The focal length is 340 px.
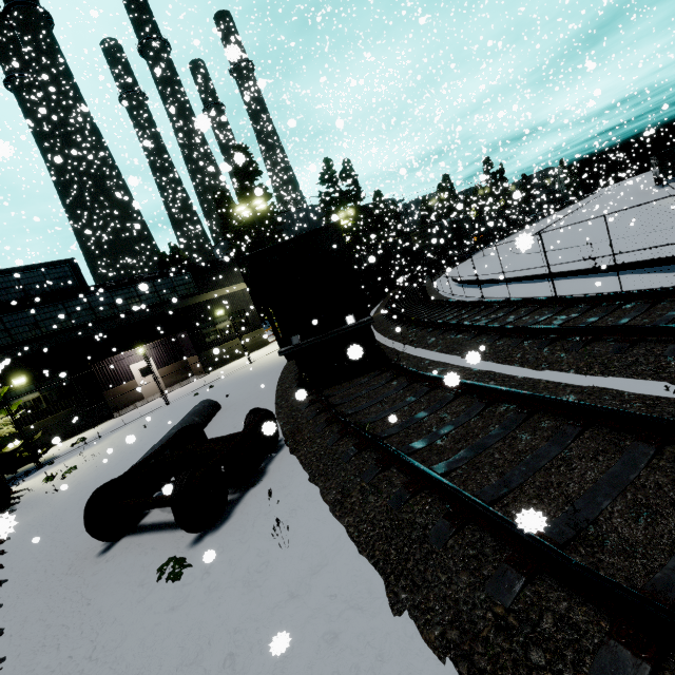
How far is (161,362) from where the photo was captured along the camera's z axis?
79.6 feet

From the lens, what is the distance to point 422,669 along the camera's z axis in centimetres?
247

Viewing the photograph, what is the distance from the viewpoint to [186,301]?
24094 millimetres

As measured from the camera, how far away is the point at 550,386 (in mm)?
5574

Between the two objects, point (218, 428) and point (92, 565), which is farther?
point (218, 428)

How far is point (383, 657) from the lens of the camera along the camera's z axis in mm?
2643

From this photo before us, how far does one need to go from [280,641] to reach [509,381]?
5.49 meters

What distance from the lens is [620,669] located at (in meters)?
2.00

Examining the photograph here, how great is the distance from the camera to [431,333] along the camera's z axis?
1151cm

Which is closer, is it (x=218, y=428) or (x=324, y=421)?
(x=324, y=421)

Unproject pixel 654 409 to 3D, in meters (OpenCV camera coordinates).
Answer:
(3.86, 0.88, 4.11)

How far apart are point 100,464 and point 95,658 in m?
9.25

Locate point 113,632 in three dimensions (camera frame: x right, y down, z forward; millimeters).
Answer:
(-2598, 3417, 3912)

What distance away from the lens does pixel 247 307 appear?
90.0 feet

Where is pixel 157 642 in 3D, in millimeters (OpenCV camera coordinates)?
(-1881, 3195, 3531)

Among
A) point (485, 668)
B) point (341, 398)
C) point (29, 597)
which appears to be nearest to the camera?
point (485, 668)

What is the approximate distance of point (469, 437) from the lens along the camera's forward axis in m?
4.90

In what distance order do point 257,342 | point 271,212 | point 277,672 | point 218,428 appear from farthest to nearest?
point 271,212 > point 257,342 > point 218,428 > point 277,672

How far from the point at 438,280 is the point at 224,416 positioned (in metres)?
24.2

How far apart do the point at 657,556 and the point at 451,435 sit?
105 inches

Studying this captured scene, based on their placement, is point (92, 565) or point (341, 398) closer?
point (92, 565)

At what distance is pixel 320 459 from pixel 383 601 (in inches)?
118

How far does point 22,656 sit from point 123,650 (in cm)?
141
